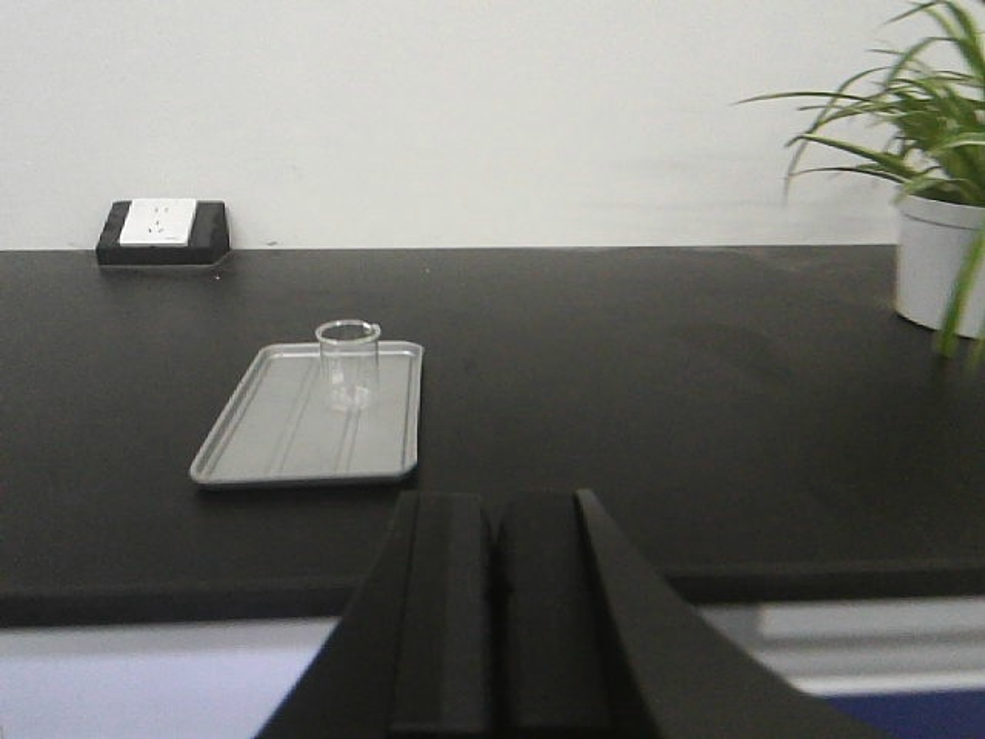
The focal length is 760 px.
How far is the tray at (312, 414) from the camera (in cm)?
55.8
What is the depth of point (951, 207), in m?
0.719
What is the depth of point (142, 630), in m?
0.421
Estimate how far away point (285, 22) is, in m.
1.001
